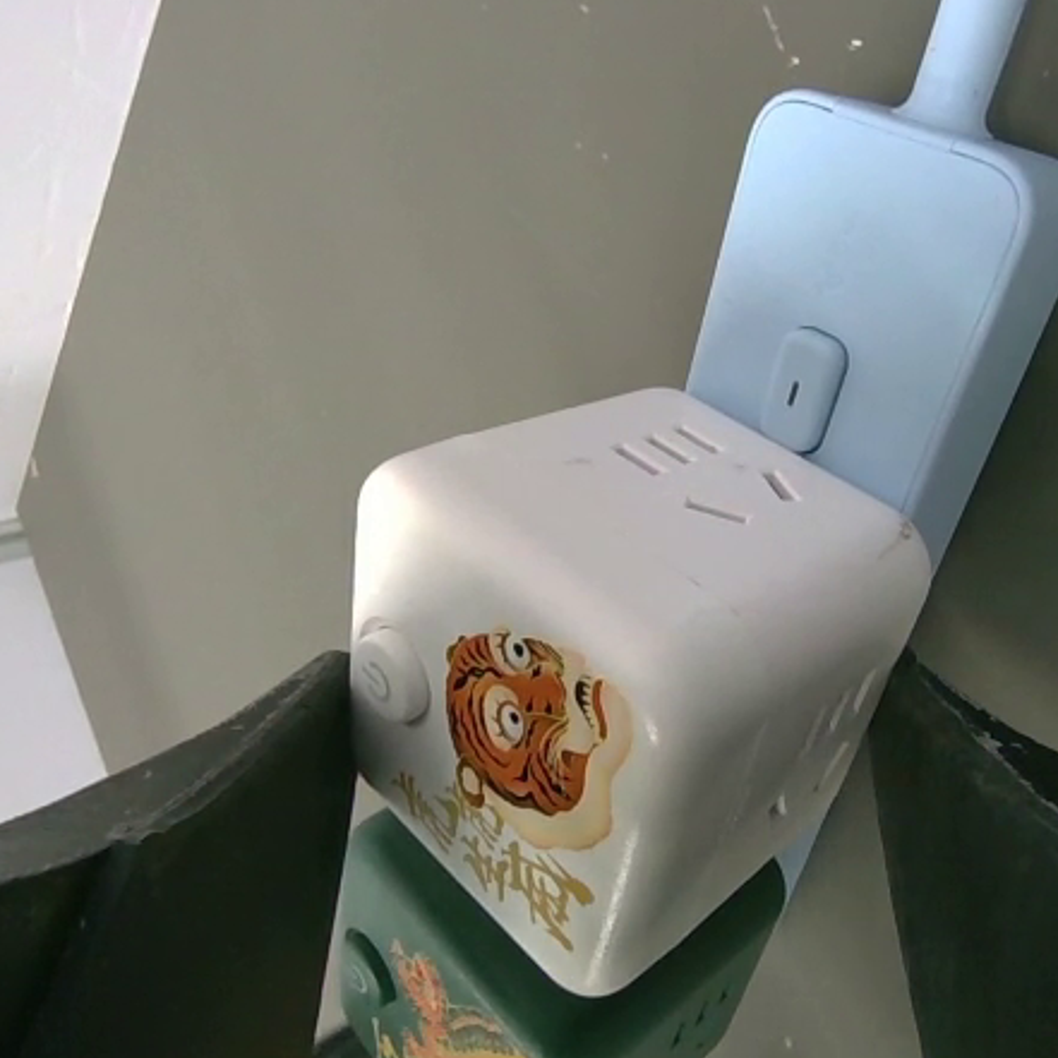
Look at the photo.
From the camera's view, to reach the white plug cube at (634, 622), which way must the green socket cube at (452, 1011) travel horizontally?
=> right
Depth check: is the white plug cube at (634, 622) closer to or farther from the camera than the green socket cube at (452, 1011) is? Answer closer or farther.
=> closer
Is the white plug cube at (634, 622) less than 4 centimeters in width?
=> No.
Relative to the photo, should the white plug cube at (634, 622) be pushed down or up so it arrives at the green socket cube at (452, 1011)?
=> down
